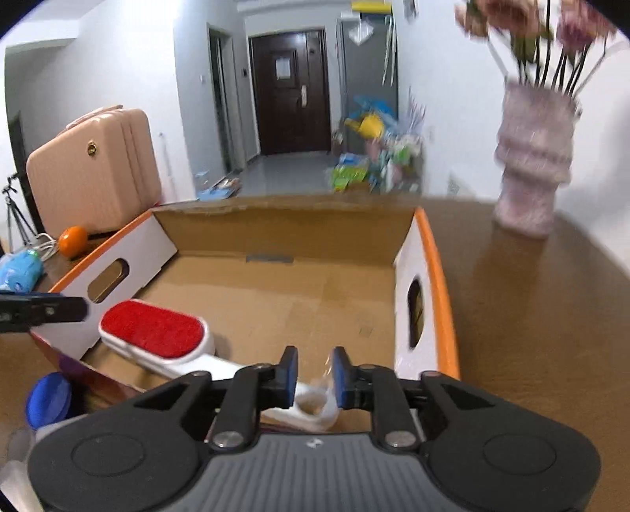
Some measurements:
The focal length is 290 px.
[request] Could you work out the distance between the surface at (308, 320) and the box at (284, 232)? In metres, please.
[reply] 0.104 metres
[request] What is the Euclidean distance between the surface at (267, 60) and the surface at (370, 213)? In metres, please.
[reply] 4.623 metres
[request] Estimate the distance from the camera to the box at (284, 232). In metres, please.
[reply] 0.302 metres
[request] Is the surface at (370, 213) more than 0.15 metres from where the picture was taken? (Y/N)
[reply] Y
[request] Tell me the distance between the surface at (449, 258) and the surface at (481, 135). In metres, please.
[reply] 0.887 metres
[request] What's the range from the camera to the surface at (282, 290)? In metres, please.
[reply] 0.281 metres
